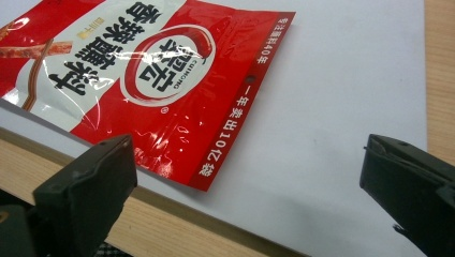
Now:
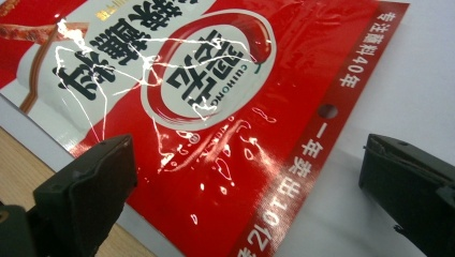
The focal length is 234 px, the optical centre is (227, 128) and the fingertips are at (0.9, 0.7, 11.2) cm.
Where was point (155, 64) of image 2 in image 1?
[129, 66]
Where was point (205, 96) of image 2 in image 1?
[169, 83]
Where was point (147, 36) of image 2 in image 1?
[120, 48]
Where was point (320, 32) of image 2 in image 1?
[243, 34]
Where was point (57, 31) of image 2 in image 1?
[48, 48]
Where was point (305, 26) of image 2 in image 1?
[233, 31]
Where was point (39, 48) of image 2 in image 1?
[34, 62]
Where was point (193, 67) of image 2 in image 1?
[158, 66]
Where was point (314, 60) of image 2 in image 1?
[241, 51]
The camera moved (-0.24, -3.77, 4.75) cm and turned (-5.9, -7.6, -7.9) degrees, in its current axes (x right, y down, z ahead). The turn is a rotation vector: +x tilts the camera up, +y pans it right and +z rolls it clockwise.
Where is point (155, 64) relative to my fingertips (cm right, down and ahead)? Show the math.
Match in image 1: (129, 66)
Lens distortion: small
With the camera's turn undone = (129, 66) rotated by (5.9, 7.6, 7.9) degrees = (172, 32)
Shift in y = 32 - 64 = -32 px
Pixels from centre = 32 - 128 = -96 px
Depth = (focal length × move down - pixels from centre × move ahead) / shift = (234 × (-3.77) - (-96) × 4.75) / (-32) = (-882.18 - (-456)) / (-32) = -426.18 / (-32) = 13.3 cm
Right of the camera = (x - centre x) × depth / focal length = (155 - 227) × 13.3 / 234 = -4.1 cm
Down from the camera = (y - centre y) × depth / focal length = (64 - 128) × 13.3 / 234 = -3.6 cm
Offset = (right, down, depth) - fingertips = (-4.1, -3.6, 13.3) - (0.9, 0.7, 11.2) = (-5.0, -4.3, 2.1) cm
Between the fingers? no
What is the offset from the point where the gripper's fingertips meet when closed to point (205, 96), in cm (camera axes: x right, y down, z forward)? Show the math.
Match in image 1: (169, 83)
Lens distortion: small
With the camera's turn undone = (169, 83) rotated by (5.9, 7.6, 7.9) degrees = (208, 53)
Shift in y = 53 - 96 = -43 px
Pixels from centre = 53 - 128 = -75 px
Depth = (focal length × move down - pixels from centre × move ahead) / shift = (234 × (-3.77) - (-75) × 4.75) / (-43) = (-882.18 - (-356.25)) / (-43) = -525.93 / (-43) = 12.2 cm
Right of the camera = (x - centre x) × depth / focal length = (205 - 227) × 12.2 / 234 = -1.1 cm
Down from the camera = (y - centre y) × depth / focal length = (96 - 128) × 12.2 / 234 = -1.7 cm
Offset = (right, down, depth) - fingertips = (-1.1, -1.7, 12.2) - (0.9, 0.7, 11.2) = (-2.0, -2.4, 1.0) cm
Between the fingers? no
